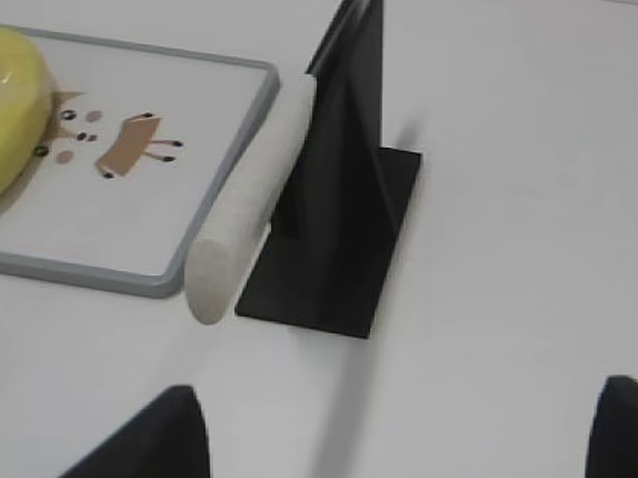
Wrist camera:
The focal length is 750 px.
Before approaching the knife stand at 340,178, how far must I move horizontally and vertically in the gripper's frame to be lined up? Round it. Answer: In the gripper's own frame, pointing the fingers straight at the knife stand at 340,178 calls for a shift of 0.03 metres left and 0.04 metres down.
